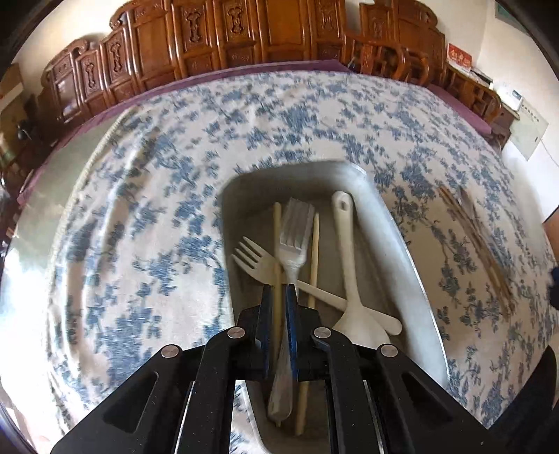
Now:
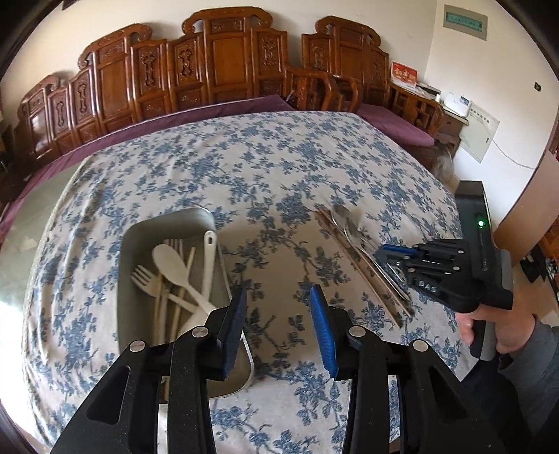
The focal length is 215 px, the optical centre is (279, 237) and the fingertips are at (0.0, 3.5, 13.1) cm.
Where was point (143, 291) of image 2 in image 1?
[250, 276]
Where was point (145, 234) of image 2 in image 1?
[248, 191]
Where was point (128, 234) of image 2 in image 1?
[229, 189]
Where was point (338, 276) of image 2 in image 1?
[469, 264]
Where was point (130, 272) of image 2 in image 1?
[232, 248]
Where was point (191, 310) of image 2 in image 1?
[339, 305]
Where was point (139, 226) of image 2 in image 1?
[245, 179]
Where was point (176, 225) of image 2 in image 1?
[302, 180]
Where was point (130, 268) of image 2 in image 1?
[232, 241]
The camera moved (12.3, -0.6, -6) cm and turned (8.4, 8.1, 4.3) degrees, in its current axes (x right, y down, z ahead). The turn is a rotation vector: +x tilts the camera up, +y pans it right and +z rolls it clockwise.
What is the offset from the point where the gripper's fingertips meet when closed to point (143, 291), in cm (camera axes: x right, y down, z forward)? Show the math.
In image 1: (250, 276)
Lens distortion: too large to triangulate
Depth ≈ 22.2 cm
Right of the camera ≈ -16.7 cm
Down from the camera ≈ 6.6 cm
From the fingertips = (right, down, depth) - fingertips = (-16.7, 6.6, 22.2) - (0.0, 3.5, 13.1) = (-16.7, 3.1, 9.1) cm
Would the fingertips close on that exact spot? no
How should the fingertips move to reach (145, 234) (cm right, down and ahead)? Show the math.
In image 1: (248, 191)
Lens distortion: too large to triangulate
Depth ≈ 23.9 cm
Right of the camera ≈ -17.2 cm
Down from the camera ≈ -0.5 cm
From the fingertips = (right, down, depth) - fingertips = (-17.2, -0.5, 23.9) - (0.0, 3.5, 13.1) = (-17.2, -4.0, 10.8) cm
Would the fingertips close on that exact spot? no
